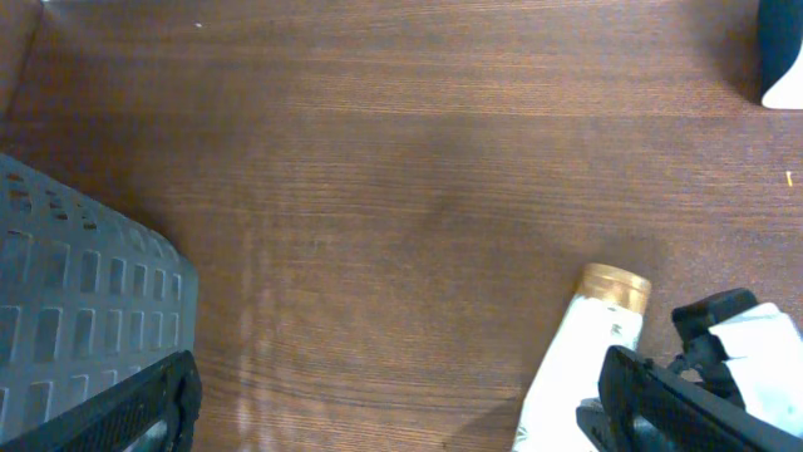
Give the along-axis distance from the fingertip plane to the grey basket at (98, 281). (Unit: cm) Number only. 13.4
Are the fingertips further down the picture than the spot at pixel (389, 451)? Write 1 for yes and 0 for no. 0
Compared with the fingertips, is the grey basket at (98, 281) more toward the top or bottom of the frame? top
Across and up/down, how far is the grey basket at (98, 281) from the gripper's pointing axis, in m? left 0.184 and down 0.065
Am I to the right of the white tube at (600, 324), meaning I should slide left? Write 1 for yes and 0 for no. 0
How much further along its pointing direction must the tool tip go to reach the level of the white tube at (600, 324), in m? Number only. 0.171
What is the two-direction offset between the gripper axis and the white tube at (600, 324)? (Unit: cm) right 14.9 and down 12.7
